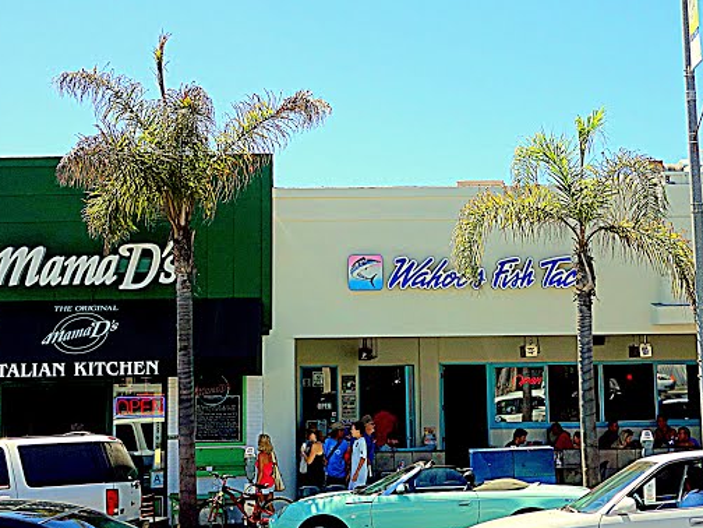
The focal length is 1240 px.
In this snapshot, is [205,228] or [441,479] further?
[205,228]

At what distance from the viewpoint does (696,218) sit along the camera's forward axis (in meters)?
17.3

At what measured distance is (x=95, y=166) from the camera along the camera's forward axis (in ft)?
61.9

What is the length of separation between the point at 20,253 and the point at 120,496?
769 cm

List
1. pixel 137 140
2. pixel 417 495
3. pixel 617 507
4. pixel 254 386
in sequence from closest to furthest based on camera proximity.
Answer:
pixel 617 507 → pixel 417 495 → pixel 137 140 → pixel 254 386

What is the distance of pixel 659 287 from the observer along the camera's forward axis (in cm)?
2300

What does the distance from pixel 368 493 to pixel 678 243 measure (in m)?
7.02

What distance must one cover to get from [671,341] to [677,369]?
580 mm

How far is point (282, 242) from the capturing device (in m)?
22.9

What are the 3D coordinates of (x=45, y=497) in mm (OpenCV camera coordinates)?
(-3680, 2807, 15391)

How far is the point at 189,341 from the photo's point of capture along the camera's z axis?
62.7 ft

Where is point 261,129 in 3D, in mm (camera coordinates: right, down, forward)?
(-1375, -2064, 19050)

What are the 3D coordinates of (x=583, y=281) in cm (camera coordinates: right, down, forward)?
(366, 28, 1945)

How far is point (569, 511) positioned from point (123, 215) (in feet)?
32.4

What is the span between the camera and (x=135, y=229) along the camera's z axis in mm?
22281

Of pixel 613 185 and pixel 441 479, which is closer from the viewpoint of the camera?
pixel 441 479

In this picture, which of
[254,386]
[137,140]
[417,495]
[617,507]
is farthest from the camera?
[254,386]

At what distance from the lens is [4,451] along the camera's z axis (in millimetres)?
15495

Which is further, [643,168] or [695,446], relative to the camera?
[695,446]

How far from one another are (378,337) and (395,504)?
326 inches

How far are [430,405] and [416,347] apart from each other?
122 centimetres

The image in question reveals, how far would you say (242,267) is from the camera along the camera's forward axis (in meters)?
22.5

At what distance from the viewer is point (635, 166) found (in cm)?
1969
